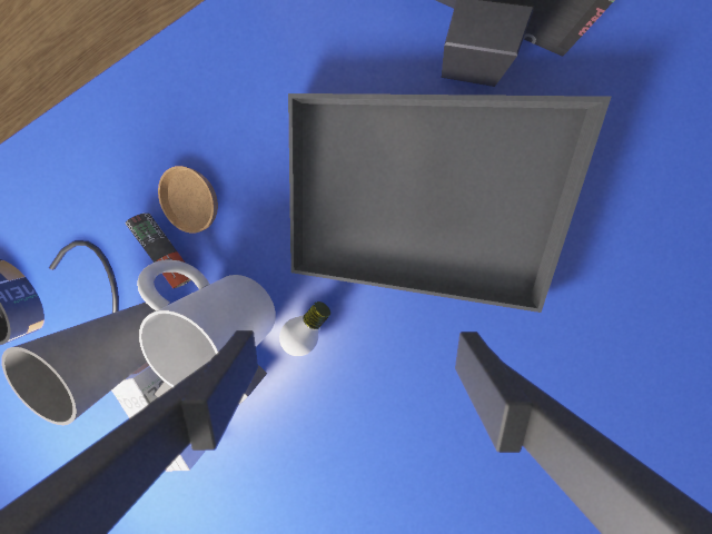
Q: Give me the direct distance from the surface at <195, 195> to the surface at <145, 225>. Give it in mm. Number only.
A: 55
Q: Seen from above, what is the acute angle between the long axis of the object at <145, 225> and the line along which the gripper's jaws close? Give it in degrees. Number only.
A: 57
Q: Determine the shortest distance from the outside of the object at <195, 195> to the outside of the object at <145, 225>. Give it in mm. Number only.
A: 17
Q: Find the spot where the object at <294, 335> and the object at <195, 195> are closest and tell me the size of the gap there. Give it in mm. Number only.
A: 106
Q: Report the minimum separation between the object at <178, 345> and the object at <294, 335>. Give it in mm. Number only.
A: 15
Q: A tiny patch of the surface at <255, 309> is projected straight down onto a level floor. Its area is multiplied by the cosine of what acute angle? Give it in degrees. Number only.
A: 89
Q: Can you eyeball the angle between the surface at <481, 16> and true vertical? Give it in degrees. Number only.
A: 90
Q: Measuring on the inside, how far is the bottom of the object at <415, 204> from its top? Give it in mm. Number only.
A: 16
